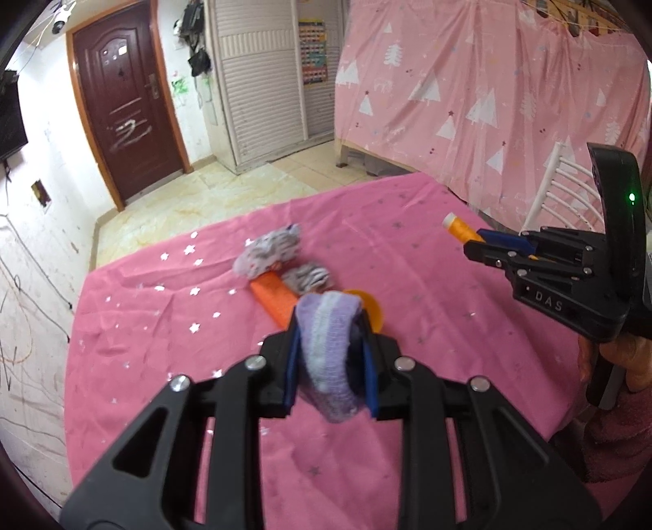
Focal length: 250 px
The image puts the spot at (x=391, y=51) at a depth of 115 centimetres.
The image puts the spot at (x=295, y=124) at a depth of 212 centimetres.
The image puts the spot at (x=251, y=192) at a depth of 181 centimetres.
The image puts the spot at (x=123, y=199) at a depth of 183 centimetres.
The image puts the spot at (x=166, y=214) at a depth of 171 centimetres.
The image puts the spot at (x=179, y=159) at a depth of 208 centimetres.
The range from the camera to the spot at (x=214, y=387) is 7 centimetres.
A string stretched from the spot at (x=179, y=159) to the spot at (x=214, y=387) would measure 271 centimetres.
